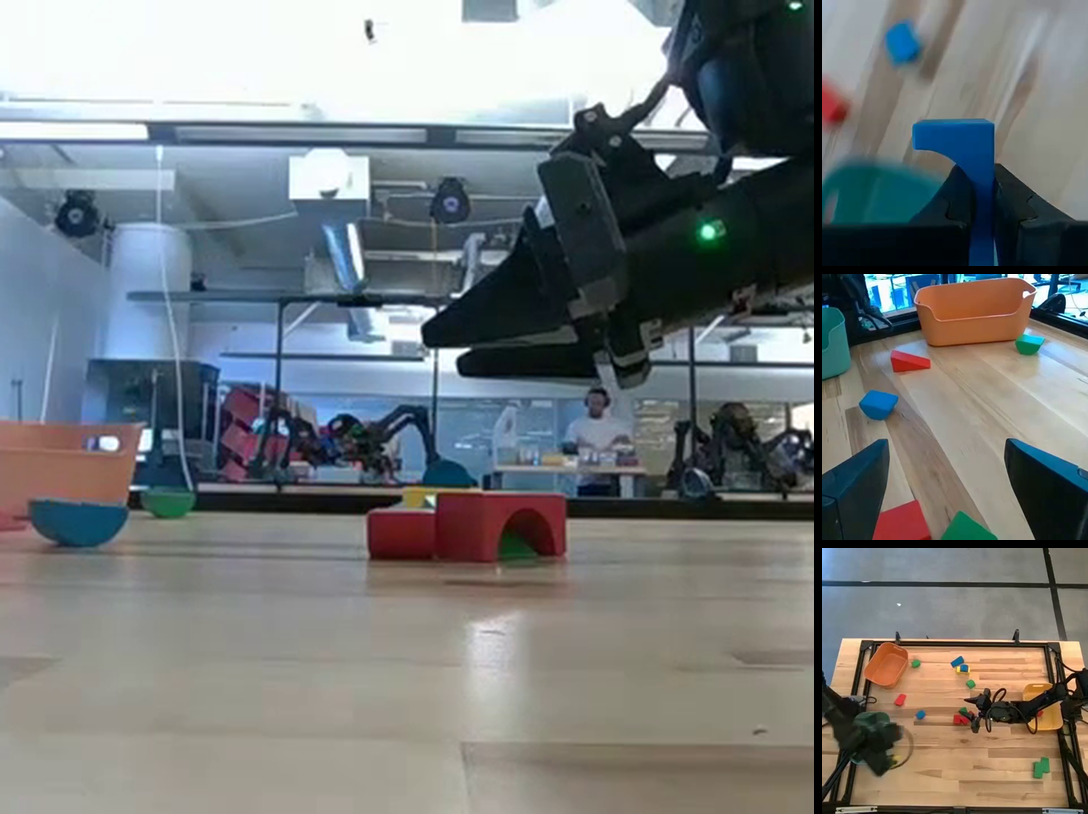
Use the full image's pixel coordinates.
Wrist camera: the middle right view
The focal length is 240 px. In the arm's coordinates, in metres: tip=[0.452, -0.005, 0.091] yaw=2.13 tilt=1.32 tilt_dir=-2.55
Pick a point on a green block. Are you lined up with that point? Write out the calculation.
Green block: pixel (970, 527)
Spot straight below the gripper: (958, 533)
Offset right in the image ≈ 0.008 m
Offset up in the image ≈ 0.003 m
Image right, in the arm's axes = (cos(yaw), sin(yaw)) = (cos(2.13), sin(2.13)) = (-0.531, 0.848)
Image up, in the arm's axes = (-sin(yaw), cos(yaw)) = (-0.848, -0.531)
Move = offset right · image right + offset up · image up = 0.008 · (-0.531, 0.848) + 0.003 · (-0.848, -0.531) = (-0.007, 0.005) m
New position = tip + move = (0.452, -0.005) + (-0.007, 0.005) = (0.445, 0.000) m
Length of the move = √((-0.007)² + 0.005²) = 0.009 m
Lined up (within 0.02 m)? 0.009 < 0.02, so yes
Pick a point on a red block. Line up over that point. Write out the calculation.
Red block: pixel (904, 518)
Spot straight below the gripper: (958, 533)
Offset right in the image ≈ -0.037 m
Offset up in the image ≈ 0.015 m
Image right, in the arm's axes = (cos(yaw), sin(yaw)) = (cos(2.13), sin(2.13)) = (-0.531, 0.848)
Image up, in the arm's axes = (-sin(yaw), cos(yaw)) = (-0.848, -0.531)
Move = offset right · image right + offset up · image up = -0.037 · (-0.531, 0.848) + 0.015 · (-0.848, -0.531) = (0.007, -0.039) m
New position = tip + move = (0.452, -0.005) + (0.007, -0.039) = (0.459, -0.044) m
Length of the move = √(0.007² + (-0.039)²) = 0.040 m
Already lined up (within 0.02 m)? 0.040 ≥ 0.02, so no
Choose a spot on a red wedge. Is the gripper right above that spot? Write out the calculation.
Red wedge: pixel (907, 361)
Spot straight below the gripper: (958, 533)
Offset right in the image ≈ -0.052 m
Offset up in the image ≈ 0.265 m
Image right, in the arm's axes = (cos(yaw), sin(yaw)) = (cos(2.13), sin(2.13)) = (-0.531, 0.848)
Image up, in the arm's axes = (-sin(yaw), cos(yaw)) = (-0.848, -0.531)
Move = offset right · image right + offset up · image up = -0.052 · (-0.531, 0.848) + 0.265 · (-0.848, -0.531) = (-0.197, -0.185) m
New position = tip + move = (0.452, -0.005) + (-0.197, -0.185) = (0.255, -0.190) m
Length of the move = √((-0.197)² + (-0.185)²) = 0.270 m
Lined up (within 0.02 m)? 0.270 ≥ 0.02, so no
